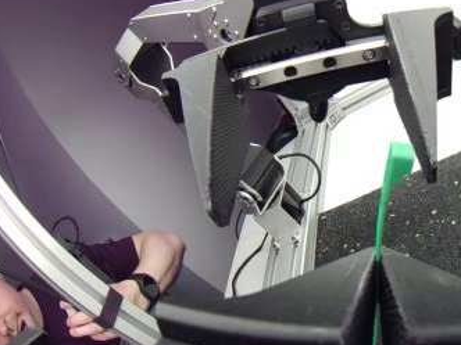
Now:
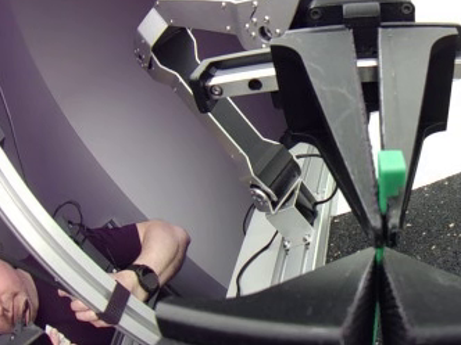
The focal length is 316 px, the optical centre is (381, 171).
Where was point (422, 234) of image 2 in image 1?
[406, 224]
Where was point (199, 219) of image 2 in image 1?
[192, 227]
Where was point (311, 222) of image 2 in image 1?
[298, 220]
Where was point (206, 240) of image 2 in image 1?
[200, 246]
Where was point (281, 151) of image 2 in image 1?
[262, 153]
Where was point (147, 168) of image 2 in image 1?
[141, 183]
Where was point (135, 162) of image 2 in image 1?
[128, 178]
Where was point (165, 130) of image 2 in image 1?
[156, 144]
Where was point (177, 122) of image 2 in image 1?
[166, 135]
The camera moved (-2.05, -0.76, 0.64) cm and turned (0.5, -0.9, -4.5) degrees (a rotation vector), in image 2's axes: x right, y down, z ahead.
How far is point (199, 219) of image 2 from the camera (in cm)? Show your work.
In image 1: (192, 227)
Lens distortion: too large to triangulate
Depth ≈ 140.1 cm
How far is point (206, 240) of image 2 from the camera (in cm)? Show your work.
In image 1: (200, 246)
Lens distortion: too large to triangulate
Depth ≈ 139.2 cm
